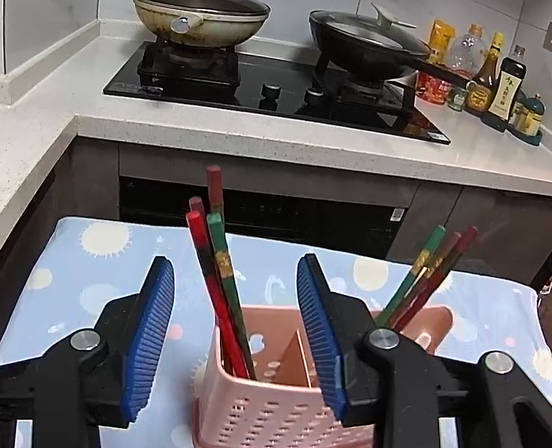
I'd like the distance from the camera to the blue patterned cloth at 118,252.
Looks like 444 mm.
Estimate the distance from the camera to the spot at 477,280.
The depth is 553 mm.
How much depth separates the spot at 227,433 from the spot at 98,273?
My estimate is 147 mm.
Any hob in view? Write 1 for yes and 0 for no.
1
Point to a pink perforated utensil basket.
272,413
